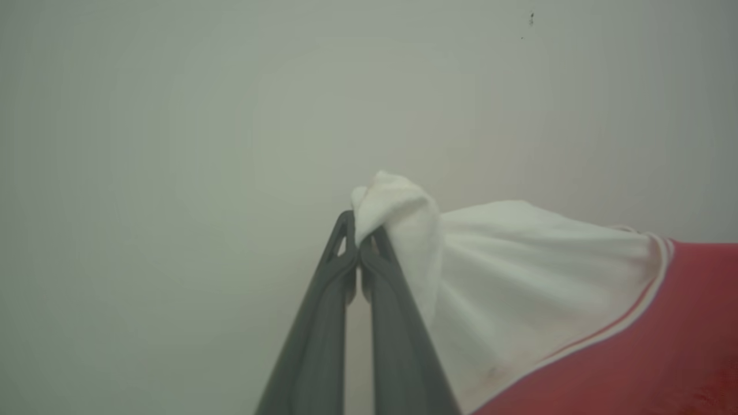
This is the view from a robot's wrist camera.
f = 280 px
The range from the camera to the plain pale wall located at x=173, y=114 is 12.2 in.
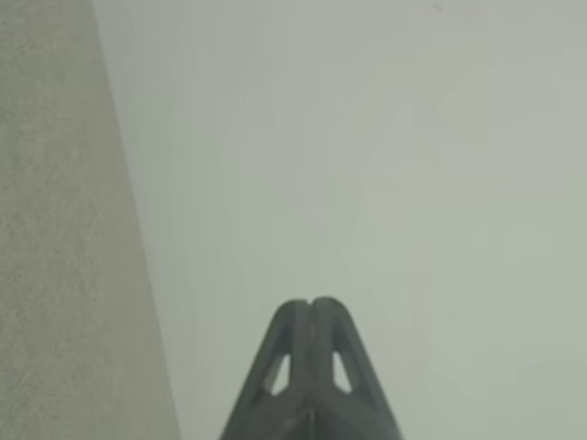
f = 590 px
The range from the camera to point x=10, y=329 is 9.4 in.
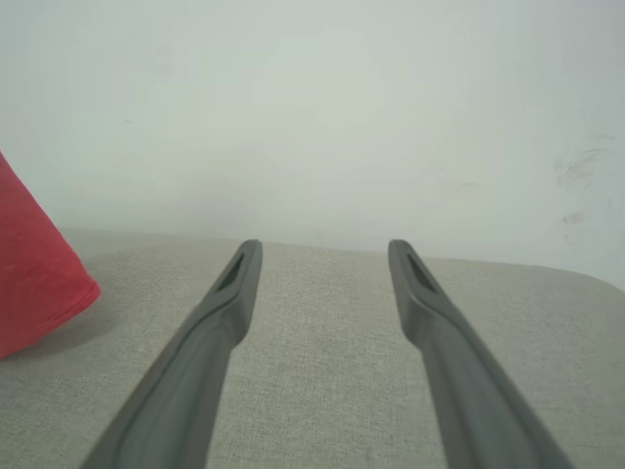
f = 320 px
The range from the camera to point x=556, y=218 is 22.0 in.
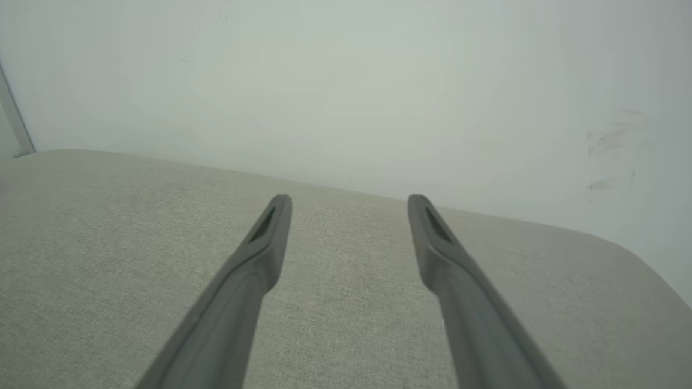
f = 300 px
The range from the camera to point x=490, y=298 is 2.6 in.
